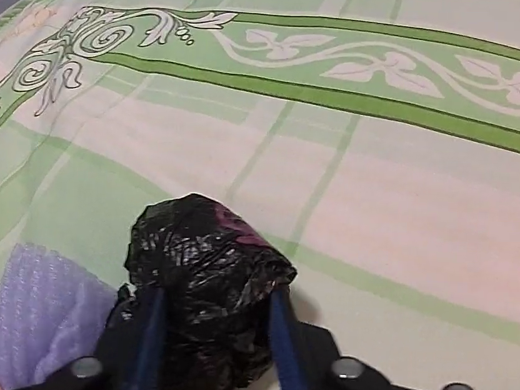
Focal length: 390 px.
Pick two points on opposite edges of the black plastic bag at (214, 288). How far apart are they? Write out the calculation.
True span ~ 7.2 cm
Opposite edges: (192, 194), (239, 387)
Span in pixels = sqrt((239 - 192)**2 + (387 - 194)**2) = 199 px
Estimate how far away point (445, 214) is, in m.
0.15
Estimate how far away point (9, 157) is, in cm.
27.8
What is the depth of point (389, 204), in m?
0.17
